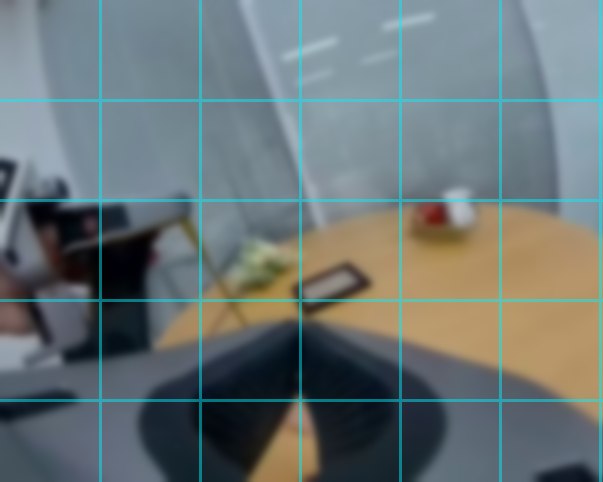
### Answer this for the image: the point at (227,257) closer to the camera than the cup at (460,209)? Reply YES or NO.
NO.

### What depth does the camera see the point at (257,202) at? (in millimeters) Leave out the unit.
972

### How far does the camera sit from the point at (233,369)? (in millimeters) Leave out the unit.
75

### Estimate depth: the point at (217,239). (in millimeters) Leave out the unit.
1052

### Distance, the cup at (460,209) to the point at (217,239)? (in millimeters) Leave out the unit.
896

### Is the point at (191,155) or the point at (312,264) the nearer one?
point at (312,264)

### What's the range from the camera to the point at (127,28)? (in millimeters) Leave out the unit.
711

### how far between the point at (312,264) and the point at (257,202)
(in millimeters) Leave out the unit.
401

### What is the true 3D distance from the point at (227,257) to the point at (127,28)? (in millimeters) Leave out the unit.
1114

